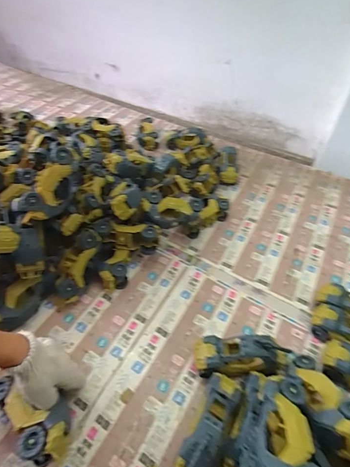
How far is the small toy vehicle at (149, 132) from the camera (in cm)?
124.4
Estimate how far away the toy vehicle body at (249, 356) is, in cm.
59.2
